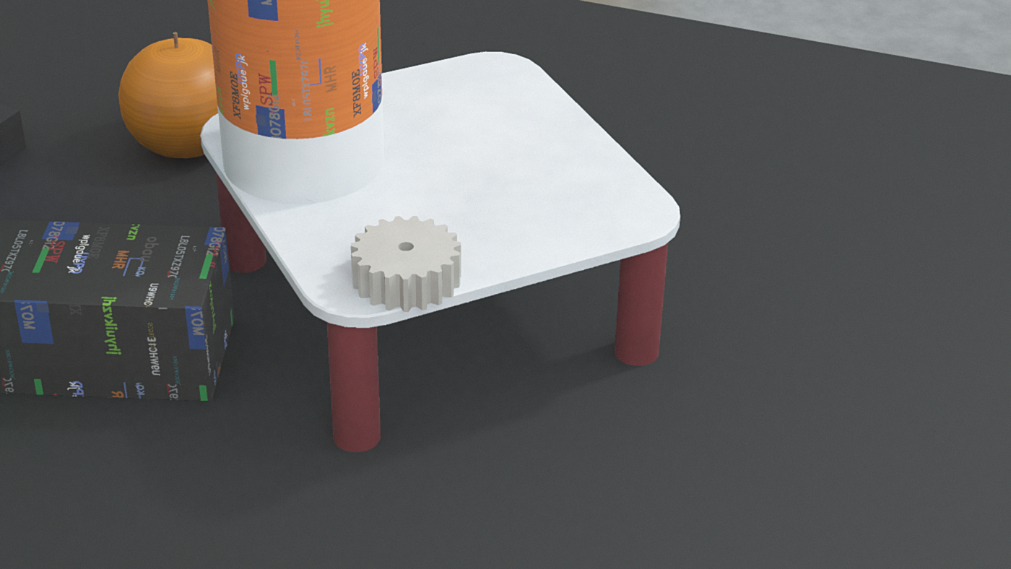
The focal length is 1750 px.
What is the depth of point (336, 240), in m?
0.90
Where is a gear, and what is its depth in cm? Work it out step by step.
Location: (406, 263)
Opposite edges: (352, 263), (461, 263)
Span in the image = 461 − 352 = 109 px
Actual span ≈ 5.4 cm
Distance = focal length × actual span ÷ span in the image = 1750 × 5.4 ÷ 109 = 86.7 cm
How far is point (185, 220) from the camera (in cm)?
108.0
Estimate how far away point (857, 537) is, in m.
0.86
